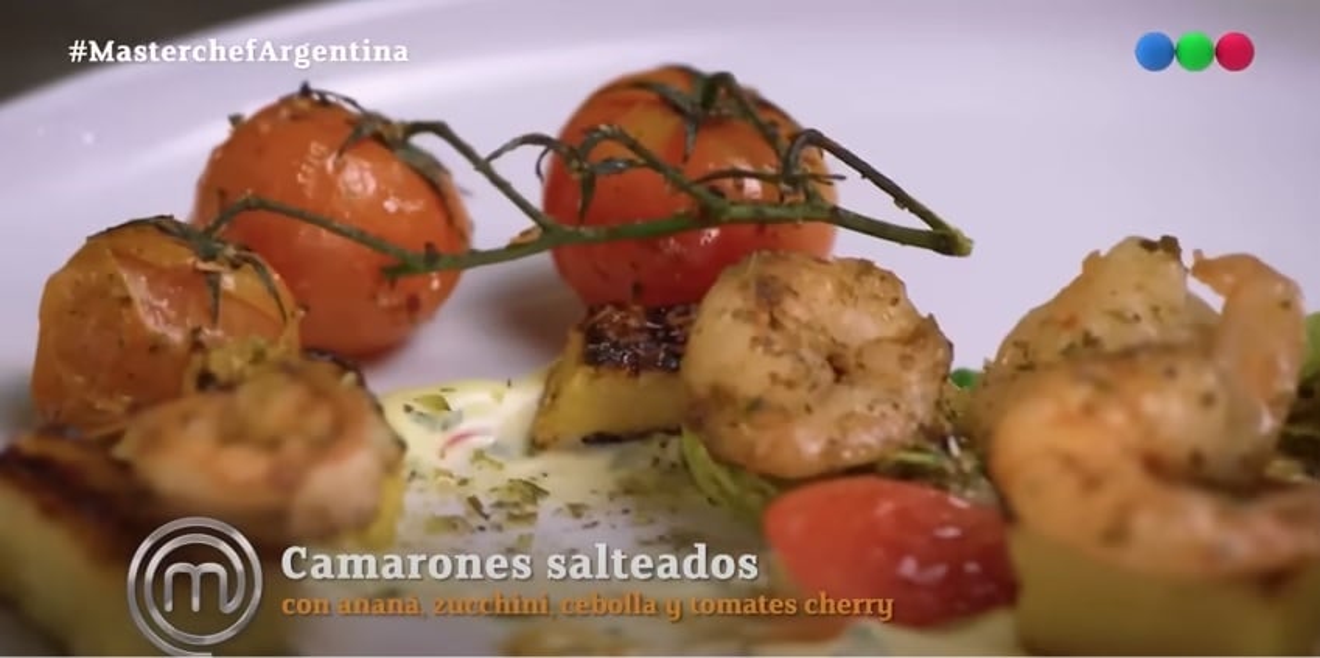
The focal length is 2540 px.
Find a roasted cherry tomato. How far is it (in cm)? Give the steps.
Location: (660, 198)
Opposite edges: (548, 213), (824, 164)
Size in pixels = √((824 - 548)² + (213 - 164)²) = 280 px
True size ≈ 3.7 cm
Depth = focal length · true size / size in pixels = 2540 · 3.7 / 280 = 33.6 cm
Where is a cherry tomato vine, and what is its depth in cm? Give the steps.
Location: (588, 171)
Opposite edges: (233, 203), (967, 240)
Size in pixels = √((967 - 233)² + (240 - 203)²) = 735 px
True size ≈ 8.7 cm
Depth = focal length · true size / size in pixels = 2540 · 8.7 / 735 = 30.1 cm
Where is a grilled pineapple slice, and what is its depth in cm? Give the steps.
Location: (616, 377)
Opposite edges: (537, 447), (694, 305)
Size in pixels = √((694 - 537)² + (447 - 305)²) = 212 px
True size ≈ 2.6 cm
Depth = focal length · true size / size in pixels = 2540 · 2.6 / 212 = 31.2 cm
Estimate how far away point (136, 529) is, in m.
0.26
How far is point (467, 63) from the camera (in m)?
0.41
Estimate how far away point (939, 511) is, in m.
0.28
